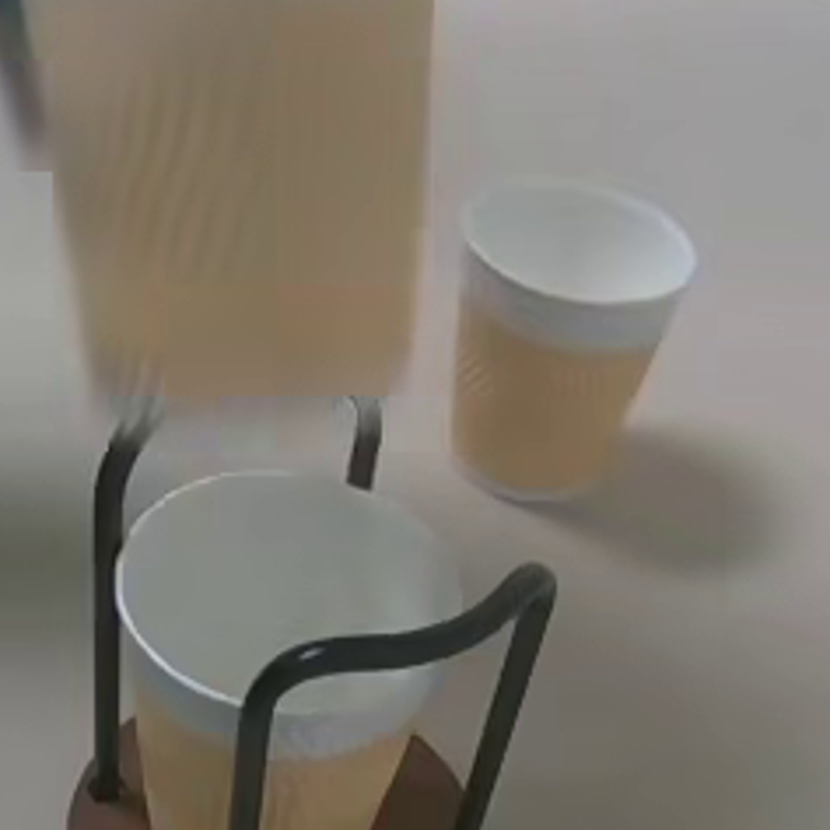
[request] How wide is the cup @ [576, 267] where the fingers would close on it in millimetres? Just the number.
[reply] 57
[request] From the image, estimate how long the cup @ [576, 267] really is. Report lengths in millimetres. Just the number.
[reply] 98
